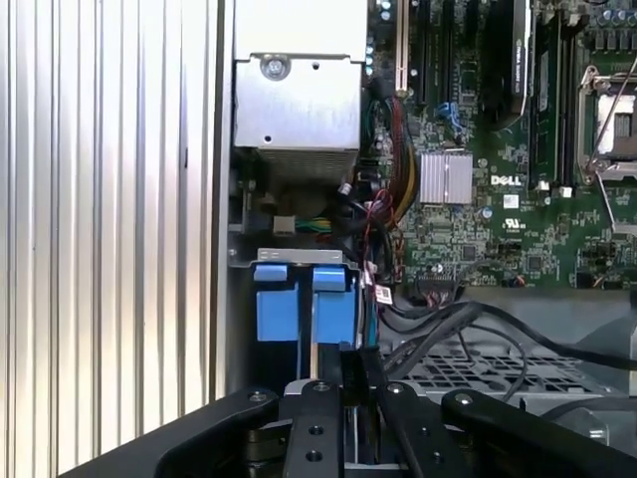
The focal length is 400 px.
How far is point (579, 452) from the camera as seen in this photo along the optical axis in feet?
0.249

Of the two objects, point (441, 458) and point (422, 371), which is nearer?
point (441, 458)

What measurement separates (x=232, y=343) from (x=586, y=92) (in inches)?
14.08

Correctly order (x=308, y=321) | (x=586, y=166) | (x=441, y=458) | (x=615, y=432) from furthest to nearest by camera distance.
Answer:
(x=586, y=166) > (x=615, y=432) > (x=308, y=321) > (x=441, y=458)

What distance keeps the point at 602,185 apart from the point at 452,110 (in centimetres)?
14.2

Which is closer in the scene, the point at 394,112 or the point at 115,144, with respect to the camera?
the point at 394,112

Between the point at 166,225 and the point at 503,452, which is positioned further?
the point at 166,225

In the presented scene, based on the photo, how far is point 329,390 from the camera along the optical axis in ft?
0.340

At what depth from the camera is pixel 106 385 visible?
354 millimetres

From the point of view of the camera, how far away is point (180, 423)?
0.089m

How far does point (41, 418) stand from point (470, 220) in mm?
421

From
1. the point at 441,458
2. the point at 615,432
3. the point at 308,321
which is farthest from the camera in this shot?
the point at 615,432

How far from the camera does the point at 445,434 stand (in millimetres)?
83

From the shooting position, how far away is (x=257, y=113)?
0.635 feet

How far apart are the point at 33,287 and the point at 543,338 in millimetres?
452

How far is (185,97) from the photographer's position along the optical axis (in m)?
0.359

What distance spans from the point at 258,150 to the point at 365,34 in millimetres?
79

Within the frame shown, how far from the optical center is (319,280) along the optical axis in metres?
0.198

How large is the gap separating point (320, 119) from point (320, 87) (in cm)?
1.6

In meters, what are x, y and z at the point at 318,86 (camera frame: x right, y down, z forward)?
(0.001, -0.078, 0.194)

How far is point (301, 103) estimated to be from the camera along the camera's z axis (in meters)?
0.194

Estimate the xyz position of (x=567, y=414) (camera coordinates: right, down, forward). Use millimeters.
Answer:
(150, 102, 233)

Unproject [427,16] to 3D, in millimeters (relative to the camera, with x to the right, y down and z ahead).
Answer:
(94, -195, 335)
